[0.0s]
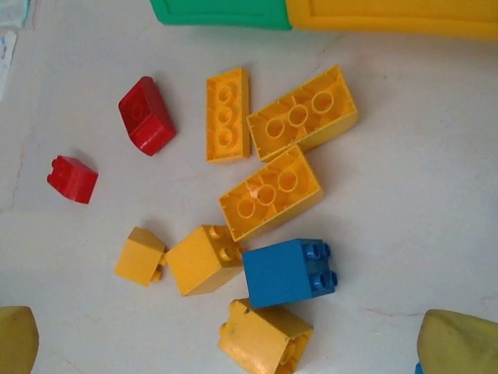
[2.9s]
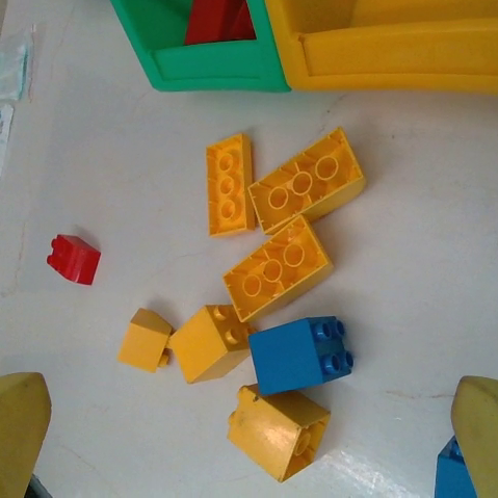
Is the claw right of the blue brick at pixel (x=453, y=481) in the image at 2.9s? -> No.
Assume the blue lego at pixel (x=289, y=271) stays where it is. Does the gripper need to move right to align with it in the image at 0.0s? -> Yes.
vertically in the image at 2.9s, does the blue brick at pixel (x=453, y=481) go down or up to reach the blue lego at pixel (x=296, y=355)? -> up
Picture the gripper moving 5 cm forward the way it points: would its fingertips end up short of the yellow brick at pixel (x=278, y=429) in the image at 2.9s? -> Yes.
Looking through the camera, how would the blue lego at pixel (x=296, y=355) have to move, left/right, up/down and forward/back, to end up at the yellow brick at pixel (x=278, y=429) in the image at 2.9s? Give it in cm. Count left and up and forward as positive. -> (1, -4, 0)
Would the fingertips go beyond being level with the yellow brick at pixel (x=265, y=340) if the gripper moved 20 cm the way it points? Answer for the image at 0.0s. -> Yes.
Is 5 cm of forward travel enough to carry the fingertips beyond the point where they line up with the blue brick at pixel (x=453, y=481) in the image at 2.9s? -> Yes.
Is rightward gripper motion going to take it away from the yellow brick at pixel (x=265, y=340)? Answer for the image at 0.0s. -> No.
